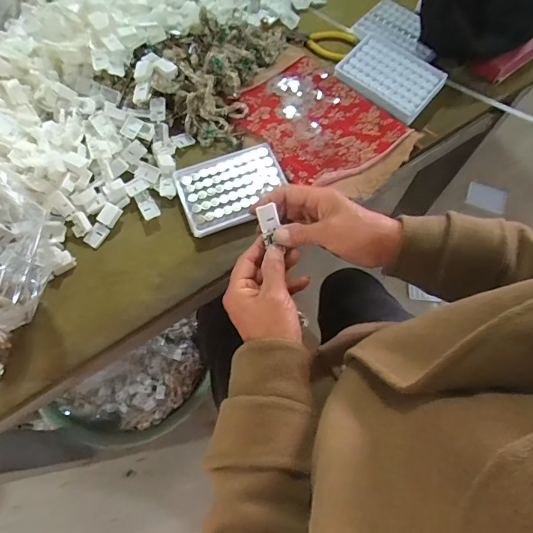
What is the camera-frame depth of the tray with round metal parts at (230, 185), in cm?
49.7
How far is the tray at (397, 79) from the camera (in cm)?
57.3
